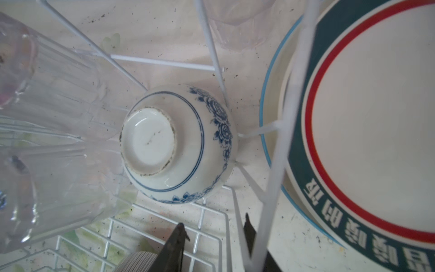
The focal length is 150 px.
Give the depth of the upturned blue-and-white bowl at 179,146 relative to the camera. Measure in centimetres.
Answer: 10.3 centimetres from the camera.
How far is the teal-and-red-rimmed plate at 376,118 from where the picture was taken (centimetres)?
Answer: Approximately 11.8 centimetres.
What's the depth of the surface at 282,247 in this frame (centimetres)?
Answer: Estimated at 16.0 centimetres.
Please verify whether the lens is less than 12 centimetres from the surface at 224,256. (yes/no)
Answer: no
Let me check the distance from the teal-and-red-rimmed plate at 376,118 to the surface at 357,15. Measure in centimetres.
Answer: Around 7.2 centimetres.
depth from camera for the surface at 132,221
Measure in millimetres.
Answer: Around 209 millimetres.
